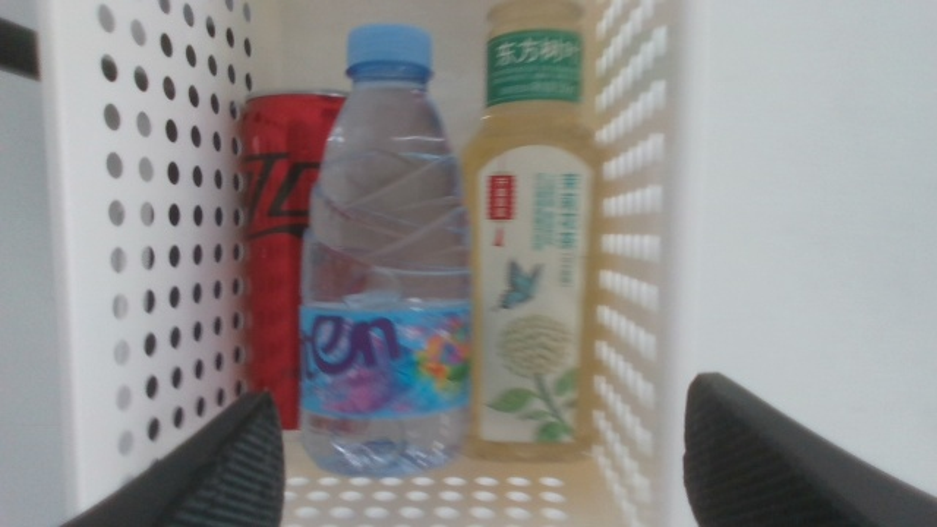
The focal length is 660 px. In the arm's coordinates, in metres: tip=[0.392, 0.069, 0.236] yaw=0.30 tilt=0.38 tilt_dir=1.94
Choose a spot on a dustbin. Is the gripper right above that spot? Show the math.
Dustbin: pixel (88, 249)
Spot straight below the gripper: (491, 349)
Gap right in the picture ≈ -0.122 m
Gap up in the picture ≈ 0.040 m
Picture right, in the arm's axes = (cos(yaw), sin(yaw)) = (cos(0.30), sin(0.30)) = (0.955, 0.296)
Picture up, in the arm's axes = (-sin(yaw), cos(yaw)) = (-0.296, 0.955)
Move = gap right · picture right + gap up · picture up = -0.122 · (0.955, 0.296) + 0.040 · (-0.296, 0.955) = (-0.128, 0.002) m
Target = tip + move = (0.392, 0.069) + (-0.128, 0.002) = (0.264, 0.071) m
Length of the move = √((-0.128)² + 0.002²) = 0.128 m
Lined up (within 0.02 m)? 0.128 ≥ 0.02, so no
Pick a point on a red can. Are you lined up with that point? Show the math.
Red can: pixel (275, 207)
Spot straight below the gripper: (491, 349)
Gap right in the picture ≈ -0.088 m
Gap up in the picture ≈ 0.059 m
Picture right, in the arm's axes = (cos(yaw), sin(yaw)) = (cos(0.30), sin(0.30)) = (0.955, 0.296)
Picture up, in the arm's axes = (-sin(yaw), cos(yaw)) = (-0.296, 0.955)
Move = gap right · picture right + gap up · picture up = -0.088 · (0.955, 0.296) + 0.059 · (-0.296, 0.955) = (-0.102, 0.030) m
Target = tip + move = (0.392, 0.069) + (-0.102, 0.030) = (0.290, 0.099) m
Length of the move = √((-0.102)² + 0.030²) = 0.106 m
Lined up (within 0.02 m)? 0.106 ≥ 0.02, so no
